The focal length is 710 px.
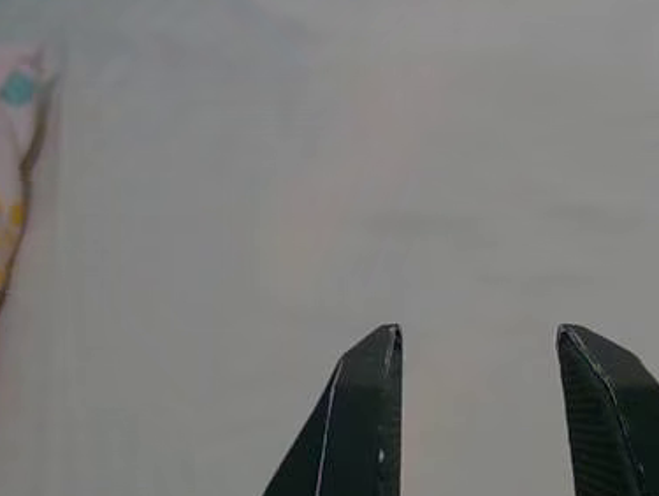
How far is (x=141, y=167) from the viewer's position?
500 mm

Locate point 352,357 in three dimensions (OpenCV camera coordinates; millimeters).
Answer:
(3, 15, 95)

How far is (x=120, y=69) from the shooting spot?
612 mm

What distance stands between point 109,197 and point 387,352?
42.3 centimetres

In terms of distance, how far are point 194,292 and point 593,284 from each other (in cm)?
21.0

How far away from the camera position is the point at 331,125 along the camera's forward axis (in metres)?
0.46

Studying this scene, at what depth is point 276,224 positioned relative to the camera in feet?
1.34

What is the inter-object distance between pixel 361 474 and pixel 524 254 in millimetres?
271

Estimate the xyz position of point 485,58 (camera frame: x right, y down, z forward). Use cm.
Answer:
(10.0, -12.1, 44.8)

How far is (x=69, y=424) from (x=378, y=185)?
0.20 meters

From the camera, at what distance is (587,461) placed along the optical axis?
0.09 metres

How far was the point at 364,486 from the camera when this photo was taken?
73mm

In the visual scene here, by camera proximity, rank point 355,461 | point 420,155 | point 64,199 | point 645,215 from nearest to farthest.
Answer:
1. point 355,461
2. point 645,215
3. point 420,155
4. point 64,199

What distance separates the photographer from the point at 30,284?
1.490 ft

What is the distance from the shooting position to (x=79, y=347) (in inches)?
15.82

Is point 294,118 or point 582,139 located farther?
point 294,118

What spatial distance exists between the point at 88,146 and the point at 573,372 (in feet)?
1.64

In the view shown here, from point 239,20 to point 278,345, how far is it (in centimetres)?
34.8

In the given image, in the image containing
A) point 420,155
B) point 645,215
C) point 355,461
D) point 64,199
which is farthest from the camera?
point 64,199

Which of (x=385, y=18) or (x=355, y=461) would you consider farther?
(x=385, y=18)

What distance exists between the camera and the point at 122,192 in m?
0.49

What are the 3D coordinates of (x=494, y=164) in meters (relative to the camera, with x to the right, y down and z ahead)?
(0.089, -0.045, 0.379)

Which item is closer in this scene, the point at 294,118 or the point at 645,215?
the point at 645,215
